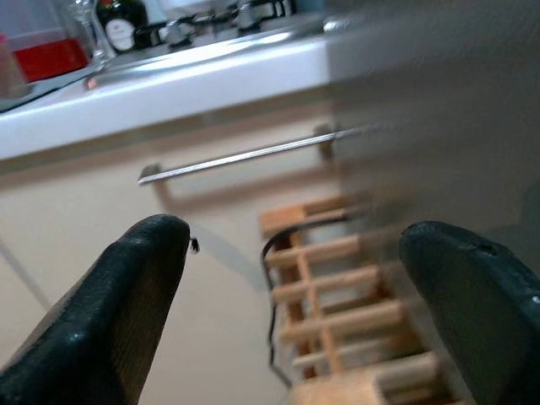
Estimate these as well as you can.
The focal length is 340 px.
<question>I'd like to know which is nearer the camera: the surface at (314,234) or the surface at (312,52).</question>
<answer>the surface at (312,52)</answer>
<question>Using depth, how far is the surface at (314,234) from the surface at (436,256)?</question>
<answer>28.6 cm</answer>
<question>If you measured from the camera, would the surface at (101,171) or the surface at (125,238) be closer?</question>
<answer>the surface at (125,238)</answer>
<question>quick q: the surface at (98,133) farther from cam than the surface at (436,256)? (Y/N)</question>
<answer>Y</answer>
